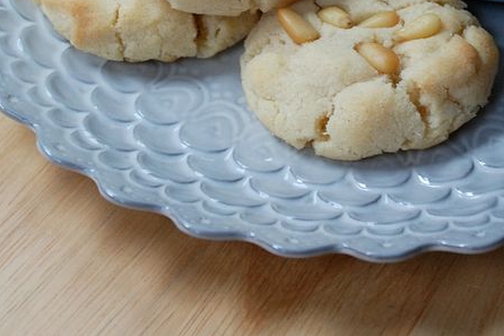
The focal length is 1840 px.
Estimate how far from the lens the cookie at (370,65) is. (in cm) Round it. Roughly 41 cm
